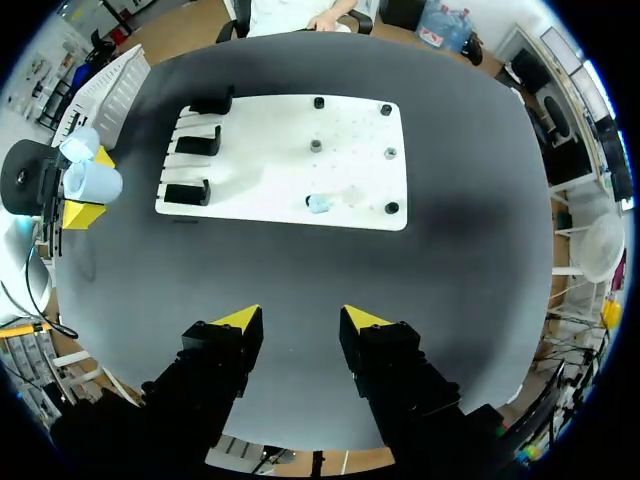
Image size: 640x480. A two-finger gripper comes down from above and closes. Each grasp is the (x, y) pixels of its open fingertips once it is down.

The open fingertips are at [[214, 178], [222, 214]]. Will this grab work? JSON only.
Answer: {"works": true}

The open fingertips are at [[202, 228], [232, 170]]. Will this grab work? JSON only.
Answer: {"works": true}

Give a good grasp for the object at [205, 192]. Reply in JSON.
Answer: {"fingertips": [[197, 185], [233, 216]]}

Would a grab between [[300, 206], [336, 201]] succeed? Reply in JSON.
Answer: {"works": true}

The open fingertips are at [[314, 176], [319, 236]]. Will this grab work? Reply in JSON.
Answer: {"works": true}

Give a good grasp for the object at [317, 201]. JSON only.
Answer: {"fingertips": [[314, 186], [321, 225]]}

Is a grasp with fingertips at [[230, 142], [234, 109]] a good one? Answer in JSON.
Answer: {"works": false, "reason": "finger_hits_object"}

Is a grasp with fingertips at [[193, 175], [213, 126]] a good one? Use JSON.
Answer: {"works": true}

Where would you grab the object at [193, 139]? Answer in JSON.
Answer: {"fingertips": [[200, 165], [209, 133]]}

